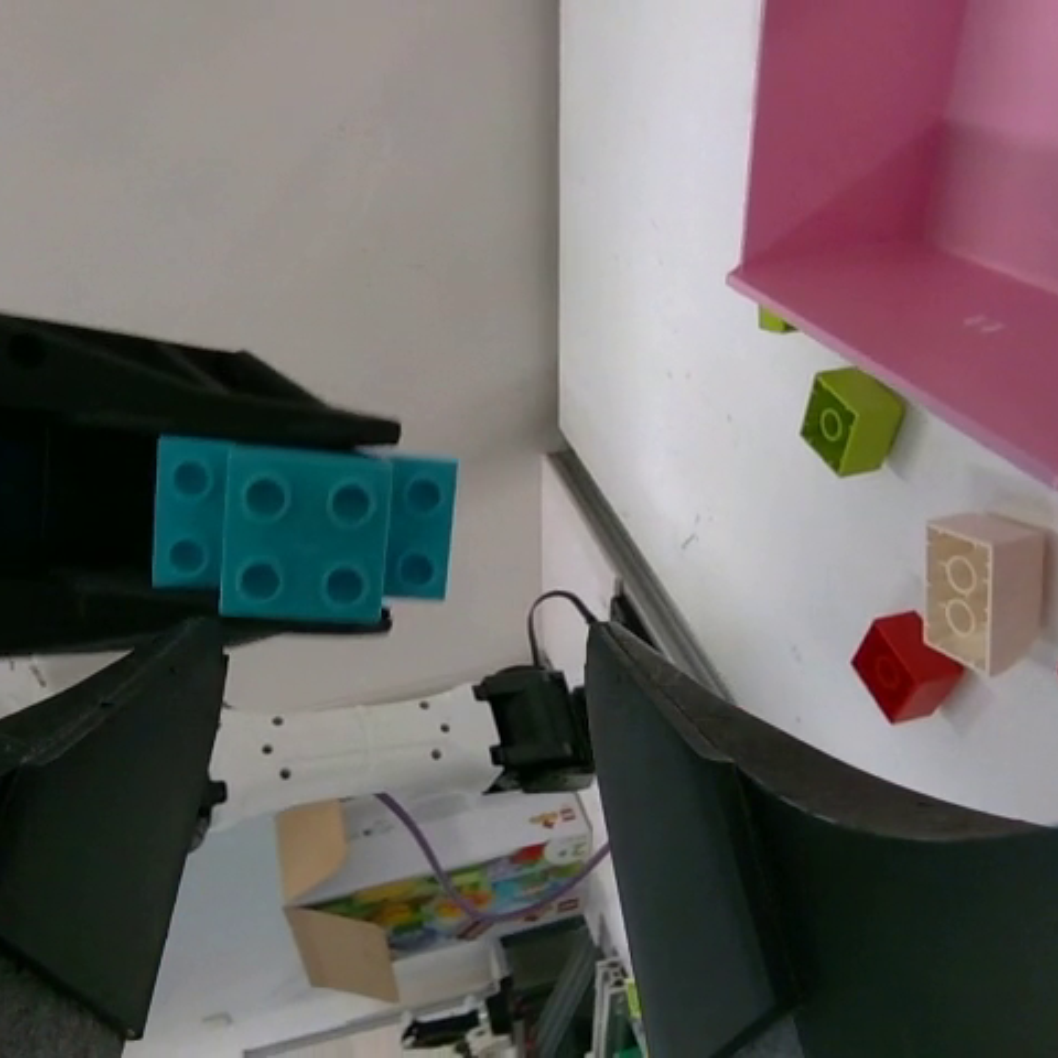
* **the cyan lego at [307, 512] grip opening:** 31 millimetres
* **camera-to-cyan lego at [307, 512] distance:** 164 millimetres
